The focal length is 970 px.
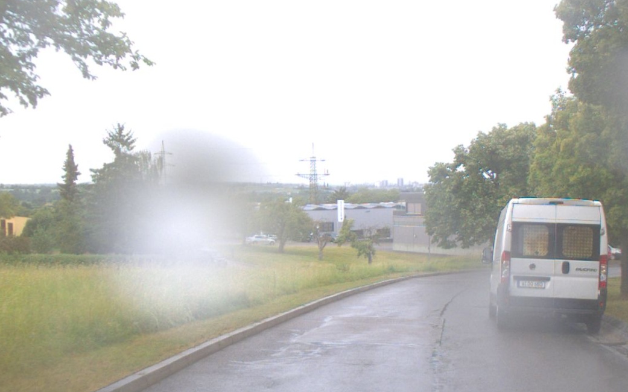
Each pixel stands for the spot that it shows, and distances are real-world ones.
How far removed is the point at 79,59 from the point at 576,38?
9.29m

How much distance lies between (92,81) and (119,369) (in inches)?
130

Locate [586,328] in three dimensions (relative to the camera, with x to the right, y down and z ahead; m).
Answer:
(5.49, 2.56, 19.55)

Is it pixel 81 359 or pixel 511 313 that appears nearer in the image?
pixel 81 359

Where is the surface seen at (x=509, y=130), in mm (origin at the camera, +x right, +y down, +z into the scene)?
(12821, -4079, 64259)

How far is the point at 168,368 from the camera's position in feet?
37.6

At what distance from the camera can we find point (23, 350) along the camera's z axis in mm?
11157

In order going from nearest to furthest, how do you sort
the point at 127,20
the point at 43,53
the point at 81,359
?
the point at 43,53 < the point at 127,20 < the point at 81,359

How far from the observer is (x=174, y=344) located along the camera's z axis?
13507 mm

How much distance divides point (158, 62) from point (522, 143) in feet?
190

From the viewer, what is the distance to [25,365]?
10477 millimetres

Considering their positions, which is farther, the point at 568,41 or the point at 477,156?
the point at 477,156

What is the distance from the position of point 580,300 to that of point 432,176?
158 ft

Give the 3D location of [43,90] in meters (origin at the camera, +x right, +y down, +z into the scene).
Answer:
(-2.57, -0.95, 9.30)

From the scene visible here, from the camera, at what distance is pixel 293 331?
59.1ft

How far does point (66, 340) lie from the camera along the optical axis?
1210 cm

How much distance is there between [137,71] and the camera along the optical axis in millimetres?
9759

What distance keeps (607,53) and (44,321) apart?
8465 millimetres

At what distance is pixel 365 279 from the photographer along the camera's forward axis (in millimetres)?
38491

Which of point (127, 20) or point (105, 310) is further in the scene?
point (105, 310)

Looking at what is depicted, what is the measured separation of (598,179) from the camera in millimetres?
23348

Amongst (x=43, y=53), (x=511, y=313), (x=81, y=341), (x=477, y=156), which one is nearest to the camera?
(x=43, y=53)

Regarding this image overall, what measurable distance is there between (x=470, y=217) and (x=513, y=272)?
43729 millimetres
